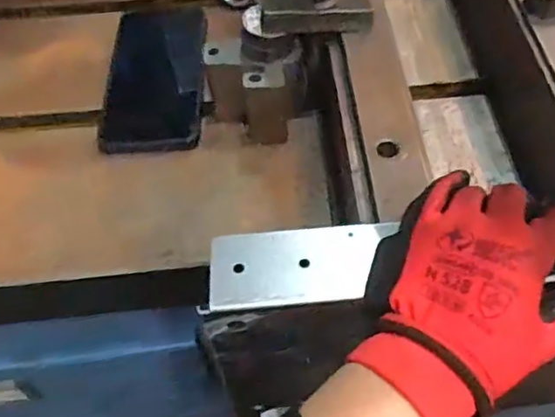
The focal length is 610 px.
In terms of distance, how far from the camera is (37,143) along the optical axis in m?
0.512

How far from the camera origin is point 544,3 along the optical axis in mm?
425

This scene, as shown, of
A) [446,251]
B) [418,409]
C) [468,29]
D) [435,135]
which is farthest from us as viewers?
[468,29]

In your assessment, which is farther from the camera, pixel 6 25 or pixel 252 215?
pixel 6 25

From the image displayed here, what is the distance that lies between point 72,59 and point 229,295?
1.113 ft

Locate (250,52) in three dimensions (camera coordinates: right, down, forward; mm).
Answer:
(-19, -117, 459)

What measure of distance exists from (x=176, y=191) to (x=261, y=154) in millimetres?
70

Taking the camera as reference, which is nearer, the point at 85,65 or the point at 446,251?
the point at 446,251

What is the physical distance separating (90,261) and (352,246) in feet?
0.634

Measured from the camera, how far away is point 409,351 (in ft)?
0.881

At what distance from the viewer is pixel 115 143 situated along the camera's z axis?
1.620 feet

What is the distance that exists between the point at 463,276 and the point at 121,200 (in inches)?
11.06

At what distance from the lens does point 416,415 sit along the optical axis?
260 millimetres

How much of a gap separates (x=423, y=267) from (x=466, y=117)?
0.242m

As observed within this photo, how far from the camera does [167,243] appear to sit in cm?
44.4

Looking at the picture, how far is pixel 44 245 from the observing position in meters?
0.440

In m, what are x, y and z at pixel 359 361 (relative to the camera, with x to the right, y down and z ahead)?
(0.038, 0.070, 0.280)

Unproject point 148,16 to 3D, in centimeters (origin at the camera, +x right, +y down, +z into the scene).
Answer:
(-11.5, -17.5, 57.0)

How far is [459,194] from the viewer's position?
1.072 ft

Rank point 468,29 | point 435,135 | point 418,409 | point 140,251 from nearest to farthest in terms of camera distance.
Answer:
point 418,409 < point 140,251 < point 435,135 < point 468,29

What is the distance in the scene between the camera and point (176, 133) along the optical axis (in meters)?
0.496

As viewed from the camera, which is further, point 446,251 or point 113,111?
point 113,111

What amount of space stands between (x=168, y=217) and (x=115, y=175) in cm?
6.1
